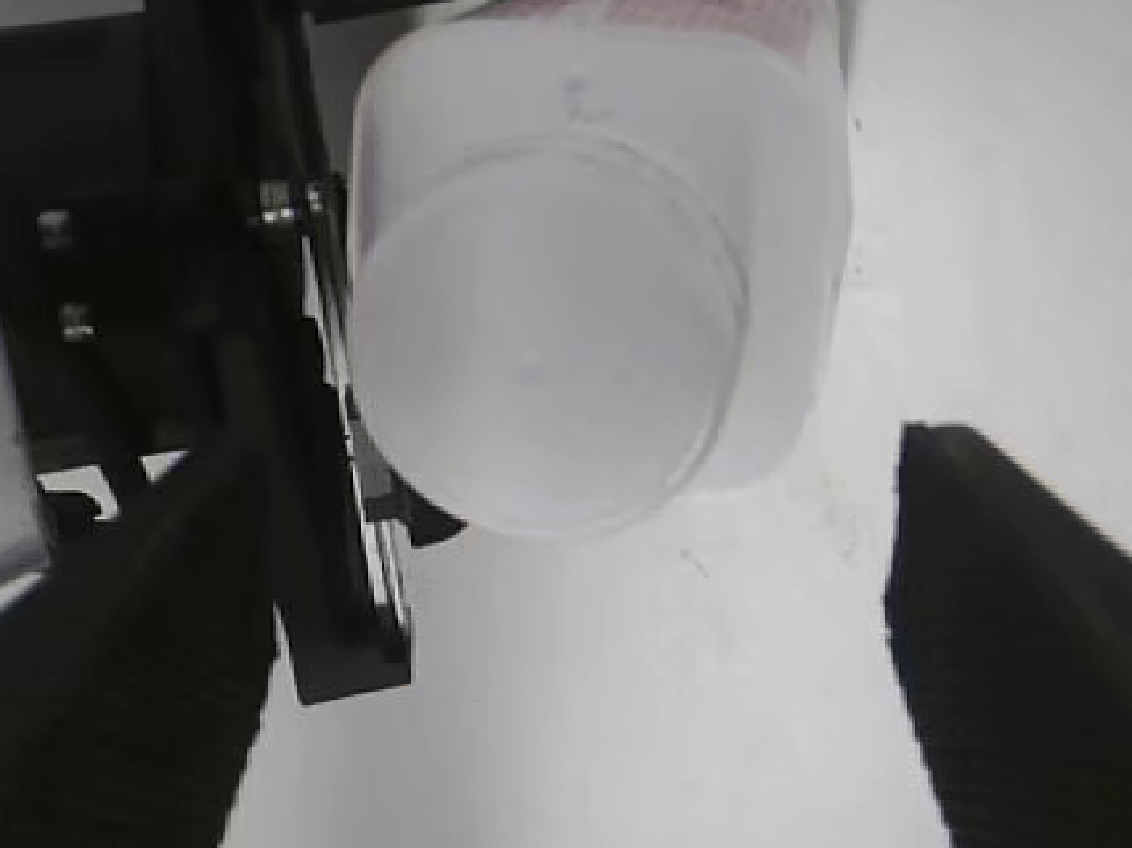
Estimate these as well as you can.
the cap est. width - 38 millimetres
the cap depth - 122 millimetres
